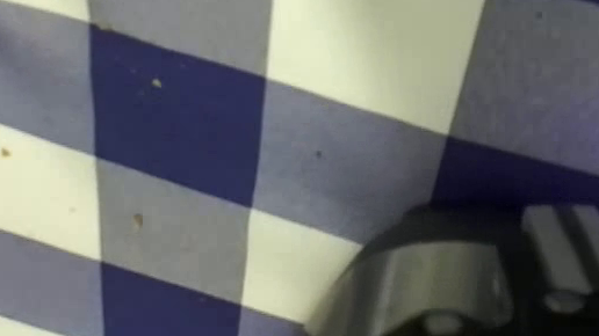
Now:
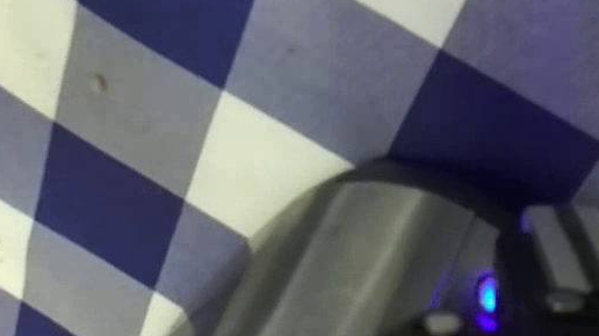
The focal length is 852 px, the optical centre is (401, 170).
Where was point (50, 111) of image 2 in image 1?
[95, 254]
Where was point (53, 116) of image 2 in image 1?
[99, 257]
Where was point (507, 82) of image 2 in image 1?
[520, 150]
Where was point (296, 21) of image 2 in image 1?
[306, 134]
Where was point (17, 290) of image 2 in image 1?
out of view
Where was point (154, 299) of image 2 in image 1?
out of view
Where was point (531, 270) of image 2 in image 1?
on the gripper
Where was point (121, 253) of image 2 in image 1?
out of view
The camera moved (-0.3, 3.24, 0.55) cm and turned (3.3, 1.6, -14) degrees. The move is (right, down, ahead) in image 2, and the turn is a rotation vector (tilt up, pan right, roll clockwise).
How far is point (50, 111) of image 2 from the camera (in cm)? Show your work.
Match in image 1: (95, 254)
Lens distortion: small
Without the rotation = (95, 254) rotated by (-3.3, -1.6, 14) degrees = (49, 224)
Shift in y = 224 − 111 = 113 px
Pixels from centre = 224 − 170 = 54 px
Depth = (focal length × move down − pixels from centre × move ahead) / shift = (852 × 3.24 − 54 × 0.55) / 113 = (2760.48 − 29.7) / 113 = 2730.78 / 113 = 24.2 cm
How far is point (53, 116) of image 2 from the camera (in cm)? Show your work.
Match in image 1: (99, 257)
Lens distortion: small
Without the rotation = (99, 257) rotated by (-3.3, -1.6, 14) degrees = (52, 228)
Shift in y = 228 − 116 = 112 px
Pixels from centre = 228 − 170 = 58 px
Depth = (focal length × move down − pixels from centre × move ahead) / shift = (852 × 3.24 − 58 × 0.55) / 112 = (2760.48 − 31.9) / 112 = 2728.58 / 112 = 24.4 cm
